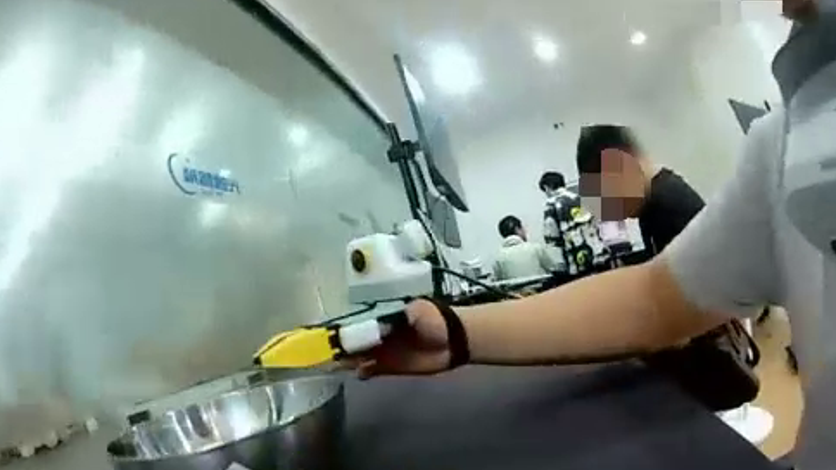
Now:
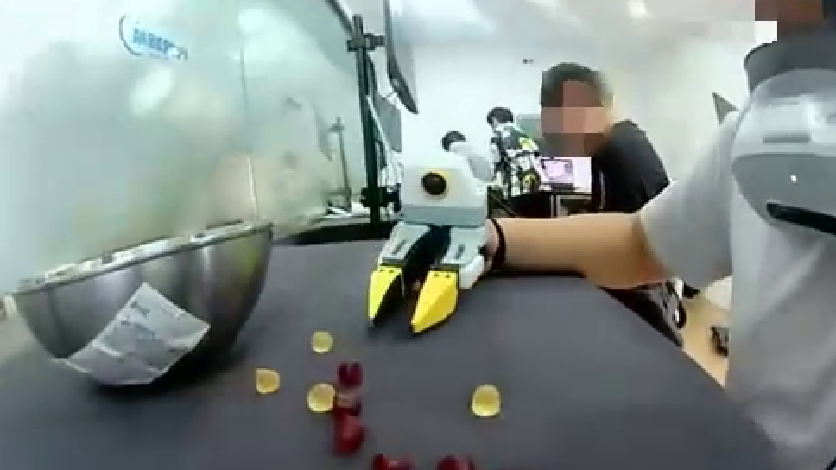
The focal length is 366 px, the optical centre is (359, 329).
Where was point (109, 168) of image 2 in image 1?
[180, 305]
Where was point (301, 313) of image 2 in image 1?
[379, 450]
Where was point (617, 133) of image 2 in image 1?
[657, 188]
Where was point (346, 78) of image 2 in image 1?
[393, 188]
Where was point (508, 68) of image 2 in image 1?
[543, 138]
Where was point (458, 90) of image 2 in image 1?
[501, 174]
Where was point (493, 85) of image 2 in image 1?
[534, 156]
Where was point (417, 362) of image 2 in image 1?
out of view
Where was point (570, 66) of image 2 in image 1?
[597, 127]
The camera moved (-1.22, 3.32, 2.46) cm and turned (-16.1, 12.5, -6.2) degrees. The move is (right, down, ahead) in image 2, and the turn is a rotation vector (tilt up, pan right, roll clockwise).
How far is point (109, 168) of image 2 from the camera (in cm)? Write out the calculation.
In image 1: (180, 305)
Lens distortion: too large to triangulate
Depth ≈ 52.5 cm
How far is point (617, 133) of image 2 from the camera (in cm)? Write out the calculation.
In image 1: (657, 188)
Lens distortion: too large to triangulate
Depth ≈ 66.4 cm
